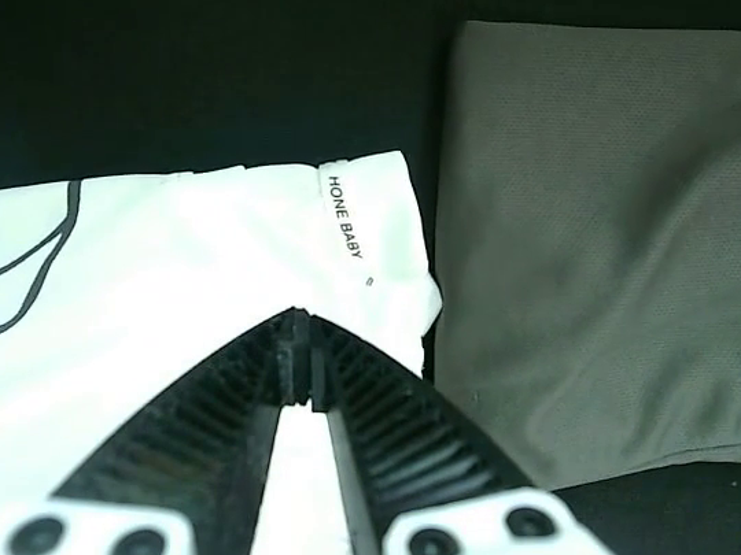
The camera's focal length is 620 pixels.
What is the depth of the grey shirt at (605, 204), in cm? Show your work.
Physical span: about 14.3 cm
Edges: (605, 32), (605, 476)
Apparent span = 476 - 32 = 444 px
Distance from the camera = focal length * physical span / apparent span = 620 * 14.3 / 444 = 20.0 cm
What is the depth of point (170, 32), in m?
0.21
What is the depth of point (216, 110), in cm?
21.5
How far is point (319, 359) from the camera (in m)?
0.12
